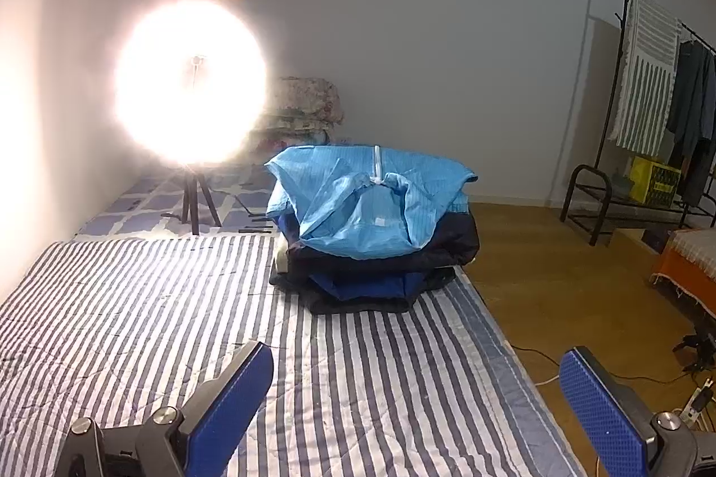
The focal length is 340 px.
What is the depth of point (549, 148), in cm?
219.9
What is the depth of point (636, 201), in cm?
198.3
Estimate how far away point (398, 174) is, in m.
0.48
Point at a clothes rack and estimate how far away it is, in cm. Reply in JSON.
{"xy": [596, 231], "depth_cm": 182.1}
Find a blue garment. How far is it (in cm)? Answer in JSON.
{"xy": [359, 203], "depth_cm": 45.3}
